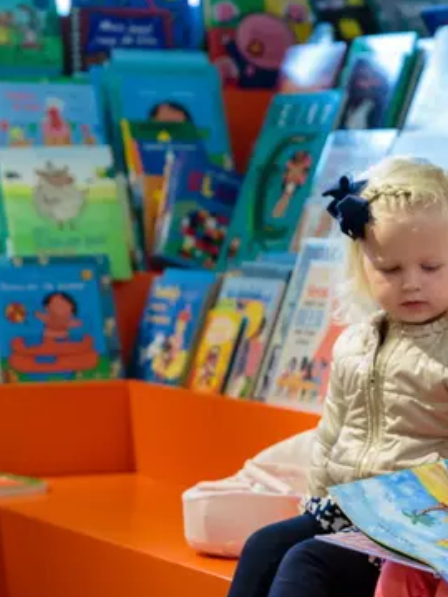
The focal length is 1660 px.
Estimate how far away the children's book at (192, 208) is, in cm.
511.5
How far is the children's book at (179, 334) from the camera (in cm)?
479.3
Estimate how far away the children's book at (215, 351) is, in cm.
453.1
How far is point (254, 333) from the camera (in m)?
4.430
